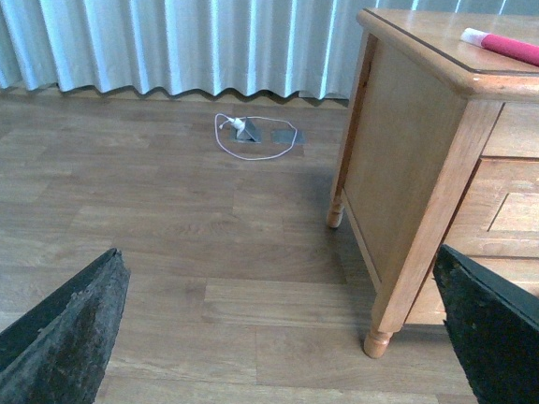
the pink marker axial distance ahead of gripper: 33.2 centimeters
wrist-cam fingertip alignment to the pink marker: 28.9 centimeters to the right; 0.1 centimeters up
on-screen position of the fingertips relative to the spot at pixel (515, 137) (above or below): below
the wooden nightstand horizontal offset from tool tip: 22.3 centimeters to the right
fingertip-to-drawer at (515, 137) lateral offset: 29.0 centimeters to the right
